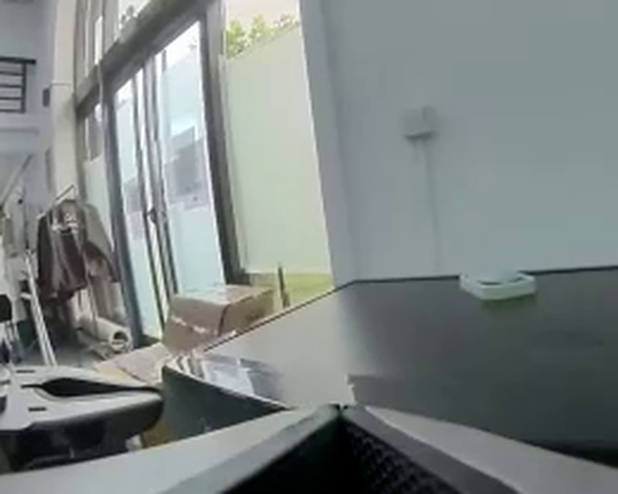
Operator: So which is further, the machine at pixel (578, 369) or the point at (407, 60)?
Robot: The point at (407, 60).
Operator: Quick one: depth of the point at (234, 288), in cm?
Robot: Estimated at 180 centimeters.
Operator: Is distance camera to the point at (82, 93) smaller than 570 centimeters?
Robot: Yes.
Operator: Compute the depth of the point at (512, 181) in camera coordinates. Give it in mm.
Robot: Depth: 852 millimeters.
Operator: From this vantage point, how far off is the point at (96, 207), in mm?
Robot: The point at (96, 207) sits about 3176 millimeters away.
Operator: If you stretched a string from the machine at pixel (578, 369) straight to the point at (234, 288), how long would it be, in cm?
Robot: Roughly 168 centimeters in a straight line.
